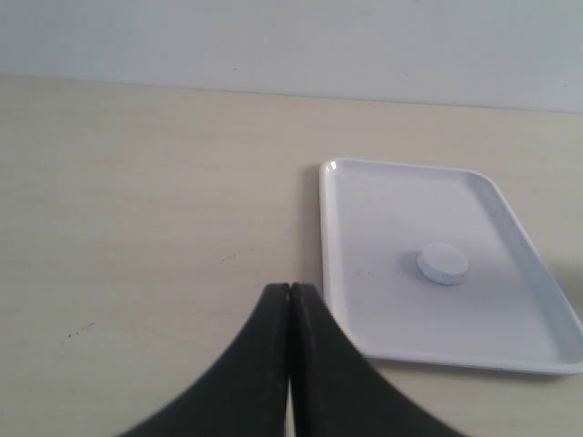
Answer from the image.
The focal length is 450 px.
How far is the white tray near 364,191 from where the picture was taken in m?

around 0.46 m

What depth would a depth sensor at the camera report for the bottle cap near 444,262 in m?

around 0.36 m

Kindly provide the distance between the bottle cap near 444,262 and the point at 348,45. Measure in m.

around 0.37 m

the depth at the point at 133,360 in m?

around 0.28 m

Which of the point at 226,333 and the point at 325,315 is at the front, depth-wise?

the point at 325,315

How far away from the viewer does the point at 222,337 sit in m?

around 0.30 m

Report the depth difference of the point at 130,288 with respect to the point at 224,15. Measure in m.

around -0.25 m

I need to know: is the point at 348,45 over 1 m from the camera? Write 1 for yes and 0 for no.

0

